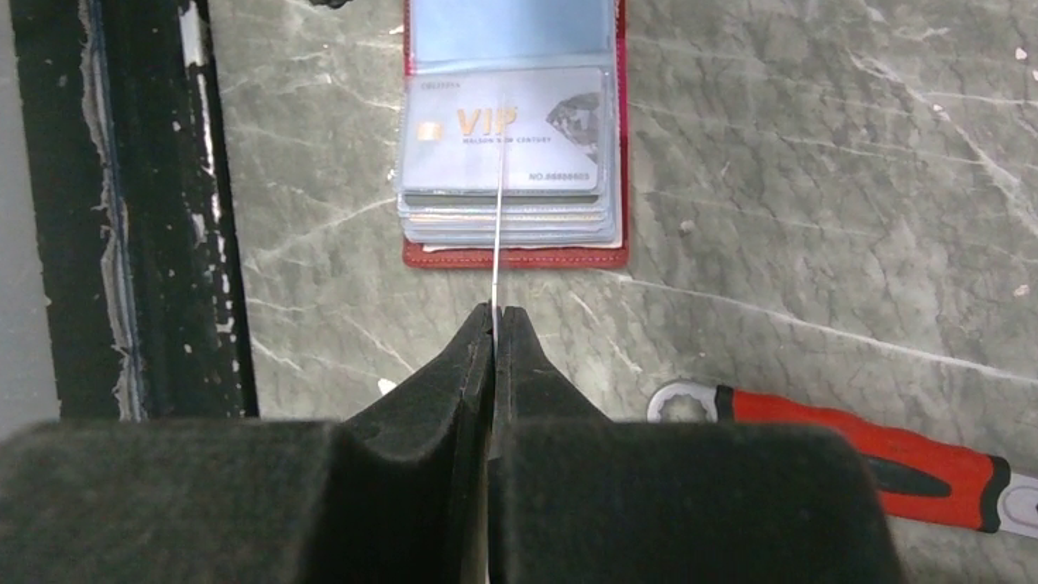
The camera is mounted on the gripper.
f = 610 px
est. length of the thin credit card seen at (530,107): 91 mm.
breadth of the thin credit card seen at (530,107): 54 mm.
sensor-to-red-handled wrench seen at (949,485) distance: 231 mm.
